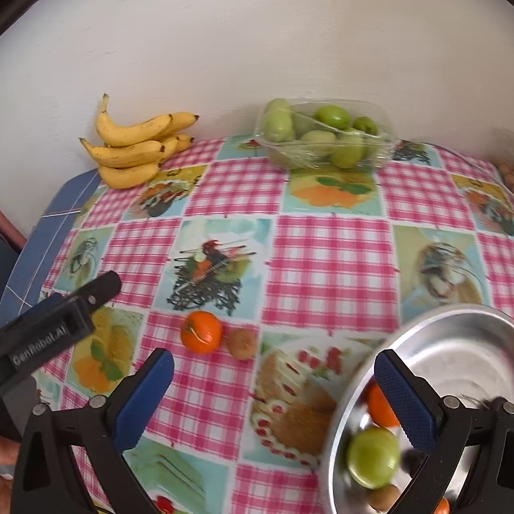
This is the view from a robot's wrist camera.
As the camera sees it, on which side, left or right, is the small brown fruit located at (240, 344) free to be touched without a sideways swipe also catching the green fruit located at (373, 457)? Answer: left
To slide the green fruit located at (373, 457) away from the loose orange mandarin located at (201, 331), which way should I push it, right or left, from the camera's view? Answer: right
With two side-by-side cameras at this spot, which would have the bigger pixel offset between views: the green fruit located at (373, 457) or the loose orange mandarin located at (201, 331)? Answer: the green fruit
